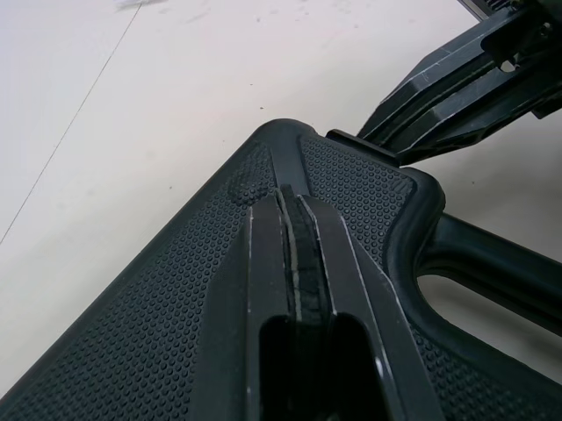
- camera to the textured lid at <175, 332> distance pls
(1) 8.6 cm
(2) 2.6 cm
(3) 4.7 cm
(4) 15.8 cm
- 1
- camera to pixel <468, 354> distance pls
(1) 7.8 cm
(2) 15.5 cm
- 1
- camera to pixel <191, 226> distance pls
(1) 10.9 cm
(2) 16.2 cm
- 1
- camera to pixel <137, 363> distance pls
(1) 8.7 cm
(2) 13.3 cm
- 1
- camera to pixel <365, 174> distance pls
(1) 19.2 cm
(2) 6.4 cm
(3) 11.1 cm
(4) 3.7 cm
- 3
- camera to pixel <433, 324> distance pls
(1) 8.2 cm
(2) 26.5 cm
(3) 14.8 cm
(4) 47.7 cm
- 1
